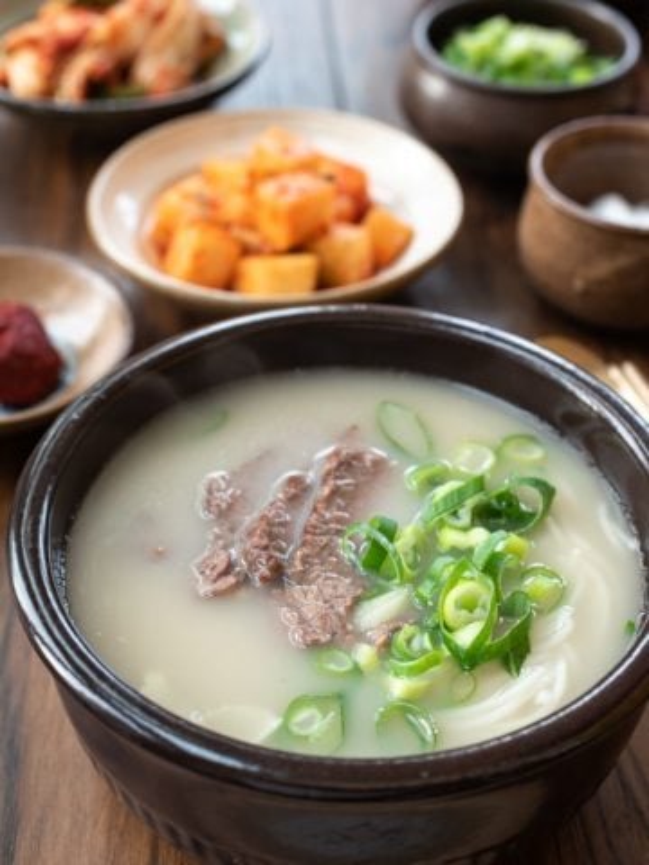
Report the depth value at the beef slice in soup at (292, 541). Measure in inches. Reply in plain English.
The depth is 19.2 inches.

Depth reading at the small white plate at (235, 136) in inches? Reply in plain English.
Close to 27.4 inches.

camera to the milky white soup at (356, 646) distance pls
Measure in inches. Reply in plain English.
It's 18.0 inches away.

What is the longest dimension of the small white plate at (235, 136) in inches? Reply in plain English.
It's about 5.6 inches long.

